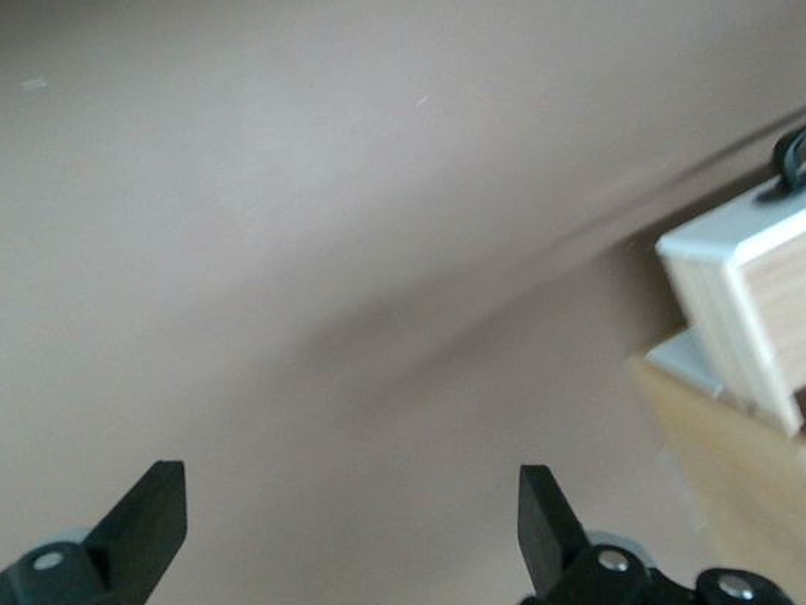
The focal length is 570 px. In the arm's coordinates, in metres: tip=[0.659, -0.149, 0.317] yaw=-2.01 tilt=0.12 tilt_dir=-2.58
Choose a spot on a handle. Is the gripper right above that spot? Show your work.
Handle: pixel (786, 159)
Spot straight below the gripper: (341, 279)
Gap right in the picture ≈ 0.322 m
Gap up in the picture ≈ 0.091 m
Picture right, in the arm's axes = (cos(yaw), sin(yaw)) = (cos(-2.01), sin(-2.01)) = (-0.425, -0.905)
Picture up, in the arm's axes = (-sin(yaw), cos(yaw)) = (0.905, -0.425)
Move = gap right × picture right + gap up × picture up = 0.322 × (-0.425, -0.905) + 0.091 × (0.905, -0.425) = (-0.054, -0.330) m
Target = tip + move = (0.659, -0.149) + (-0.054, -0.330) = (0.605, -0.479) m
Length of the move = √((-0.054)² + (-0.330)²) = 0.334 m
Lined up (within 0.02 m)? 0.334 ≥ 0.02, so no
